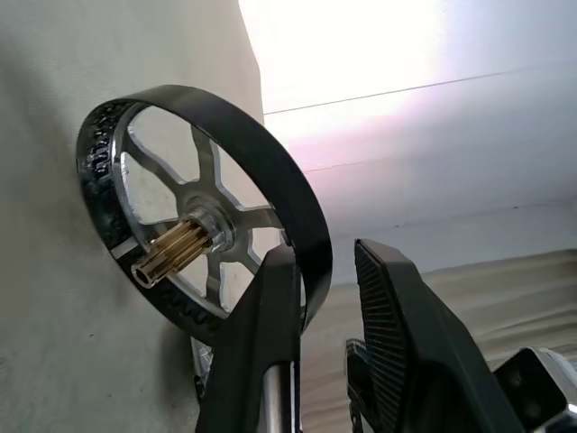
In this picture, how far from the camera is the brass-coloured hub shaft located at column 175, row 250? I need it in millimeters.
It's 109 mm away.

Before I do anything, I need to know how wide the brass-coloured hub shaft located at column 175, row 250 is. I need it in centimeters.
Just about 1.2 cm.

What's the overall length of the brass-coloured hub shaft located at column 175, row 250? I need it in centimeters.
Around 2.8 cm long.

